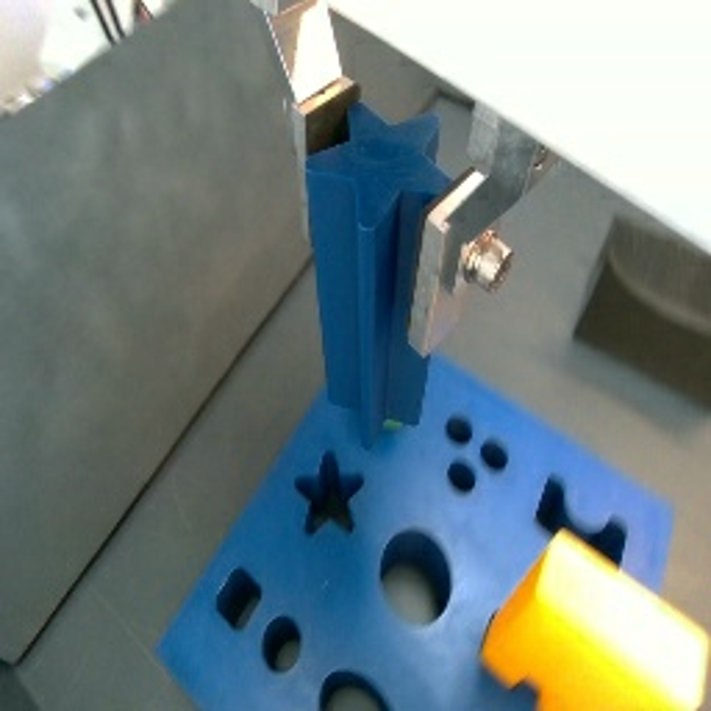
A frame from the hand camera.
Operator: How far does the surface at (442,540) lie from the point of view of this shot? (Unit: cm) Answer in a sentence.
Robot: The z-distance from the camera to the surface at (442,540) is 26.9 cm.
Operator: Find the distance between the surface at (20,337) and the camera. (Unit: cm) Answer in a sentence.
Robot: From where the picture was taken, the surface at (20,337) is about 29.2 cm away.
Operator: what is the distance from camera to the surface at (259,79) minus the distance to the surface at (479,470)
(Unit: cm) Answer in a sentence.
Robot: The extra depth of the surface at (259,79) over the surface at (479,470) is 13.0 cm.
